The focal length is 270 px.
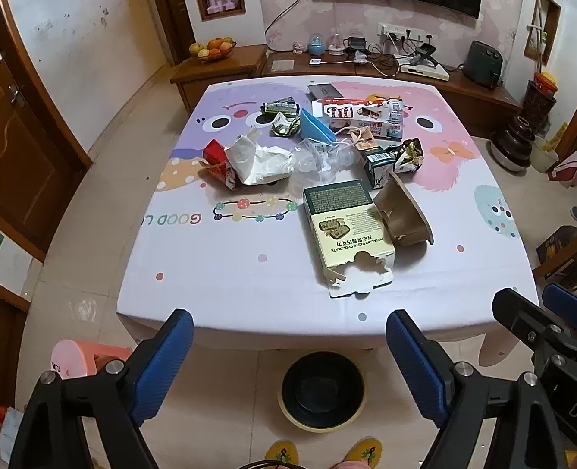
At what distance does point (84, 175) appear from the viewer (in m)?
1.582

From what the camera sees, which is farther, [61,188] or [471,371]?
[61,188]

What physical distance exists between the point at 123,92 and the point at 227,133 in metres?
2.344

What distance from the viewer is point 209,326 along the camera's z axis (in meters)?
0.308

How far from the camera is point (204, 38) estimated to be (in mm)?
1285

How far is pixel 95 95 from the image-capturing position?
1577mm

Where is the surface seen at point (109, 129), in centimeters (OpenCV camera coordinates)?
(-156.4, -93.1, 180.4)

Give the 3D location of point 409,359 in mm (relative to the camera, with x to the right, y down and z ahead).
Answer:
(46, 47, 86)

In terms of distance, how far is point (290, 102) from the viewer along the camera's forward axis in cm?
54.2

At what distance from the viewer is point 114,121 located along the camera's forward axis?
185.2 cm

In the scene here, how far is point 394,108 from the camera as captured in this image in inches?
17.05

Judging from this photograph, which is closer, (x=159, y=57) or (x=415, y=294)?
(x=415, y=294)

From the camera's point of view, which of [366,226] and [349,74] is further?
[349,74]

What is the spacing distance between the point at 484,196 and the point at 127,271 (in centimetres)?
61.5

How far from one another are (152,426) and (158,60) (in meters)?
3.403

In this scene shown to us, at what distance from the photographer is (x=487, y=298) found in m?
0.287

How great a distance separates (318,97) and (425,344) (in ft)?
1.838

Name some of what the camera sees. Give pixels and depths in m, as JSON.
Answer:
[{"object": "red carton", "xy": [217, 161], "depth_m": 0.411}, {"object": "torn box", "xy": [346, 234], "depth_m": 0.329}, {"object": "crumpled white bag", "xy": [260, 159], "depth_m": 0.401}, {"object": "brown cup", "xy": [406, 217], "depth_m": 0.294}, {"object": "bin", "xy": [322, 390], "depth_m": 0.781}]
